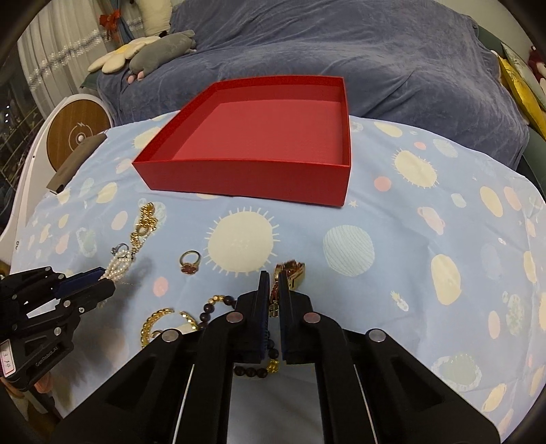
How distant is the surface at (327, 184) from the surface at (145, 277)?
18.8 centimeters

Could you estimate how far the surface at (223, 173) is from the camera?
18.6 centimeters

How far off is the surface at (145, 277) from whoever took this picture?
17.2 centimeters

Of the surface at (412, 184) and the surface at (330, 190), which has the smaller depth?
the surface at (330, 190)

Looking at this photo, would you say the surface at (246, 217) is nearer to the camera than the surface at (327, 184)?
no

